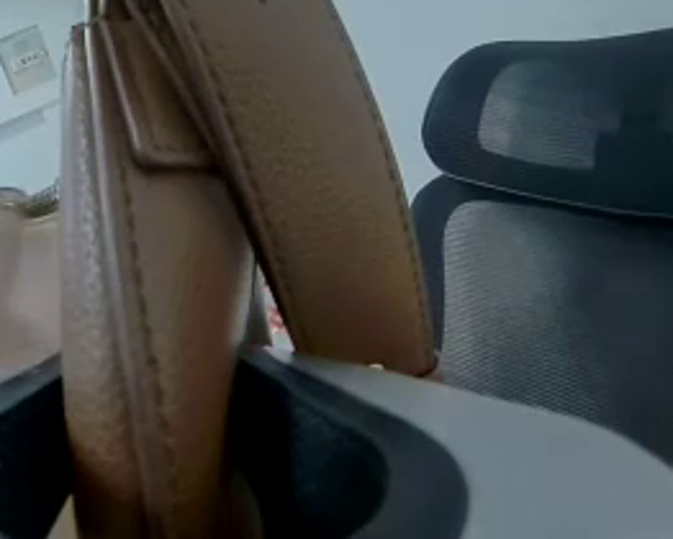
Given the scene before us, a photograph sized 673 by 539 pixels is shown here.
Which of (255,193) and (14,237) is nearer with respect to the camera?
(255,193)

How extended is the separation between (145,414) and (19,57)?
3.95 metres

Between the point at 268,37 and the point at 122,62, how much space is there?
0.04m

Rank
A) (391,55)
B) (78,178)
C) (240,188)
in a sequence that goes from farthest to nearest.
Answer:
(391,55) > (240,188) > (78,178)

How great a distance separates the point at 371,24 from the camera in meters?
0.55

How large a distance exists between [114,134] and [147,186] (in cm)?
1.3

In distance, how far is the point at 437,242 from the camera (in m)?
0.55

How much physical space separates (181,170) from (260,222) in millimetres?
23

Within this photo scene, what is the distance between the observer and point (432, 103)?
15.26 inches

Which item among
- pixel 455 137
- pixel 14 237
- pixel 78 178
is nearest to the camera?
pixel 78 178

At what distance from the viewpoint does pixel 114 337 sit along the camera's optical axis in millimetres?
68

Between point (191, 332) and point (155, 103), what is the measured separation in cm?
4.9

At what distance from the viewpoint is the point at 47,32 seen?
2368 mm

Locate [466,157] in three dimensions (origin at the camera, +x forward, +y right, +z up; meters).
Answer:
(0.390, 0.129, 0.101)

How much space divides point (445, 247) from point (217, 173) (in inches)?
19.25

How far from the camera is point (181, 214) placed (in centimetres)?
7.4

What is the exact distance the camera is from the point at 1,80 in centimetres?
224.7

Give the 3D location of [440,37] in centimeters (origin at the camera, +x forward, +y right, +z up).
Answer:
(48.7, 15.9, 29.1)

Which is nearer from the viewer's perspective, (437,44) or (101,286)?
(101,286)

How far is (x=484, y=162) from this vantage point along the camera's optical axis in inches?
15.10

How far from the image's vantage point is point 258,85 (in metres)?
0.08

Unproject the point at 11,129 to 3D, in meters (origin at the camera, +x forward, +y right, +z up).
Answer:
(2.456, -2.828, 1.150)
